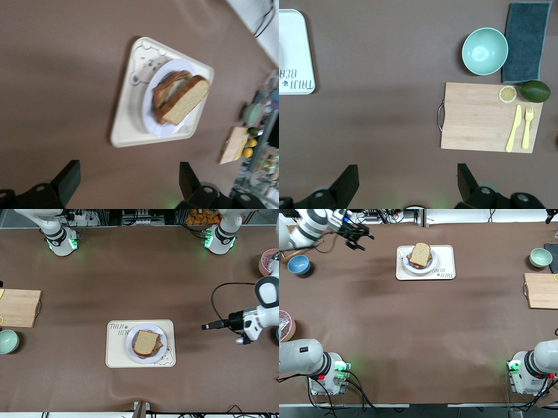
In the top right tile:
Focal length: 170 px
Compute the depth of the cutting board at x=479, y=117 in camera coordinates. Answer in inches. 23 in
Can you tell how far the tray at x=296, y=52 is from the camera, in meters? 0.55 m
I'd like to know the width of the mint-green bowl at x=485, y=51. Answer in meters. 0.13 m
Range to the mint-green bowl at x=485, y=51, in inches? 21 in
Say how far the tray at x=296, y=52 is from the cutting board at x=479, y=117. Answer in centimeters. 65 cm
